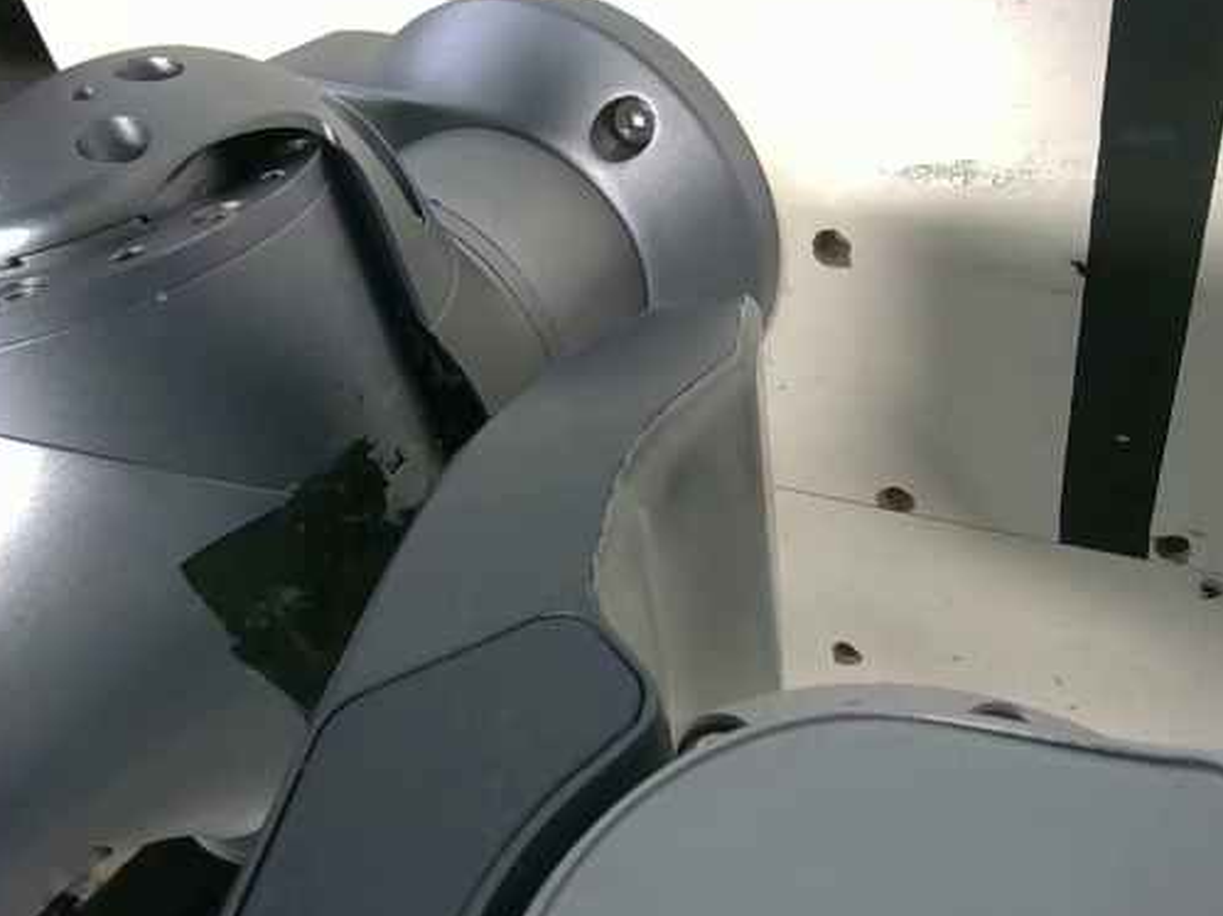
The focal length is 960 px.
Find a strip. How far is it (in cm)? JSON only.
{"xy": [1155, 178], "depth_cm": 17.2}
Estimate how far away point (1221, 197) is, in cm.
17.0
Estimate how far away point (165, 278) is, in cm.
11.0
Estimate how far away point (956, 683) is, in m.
0.275
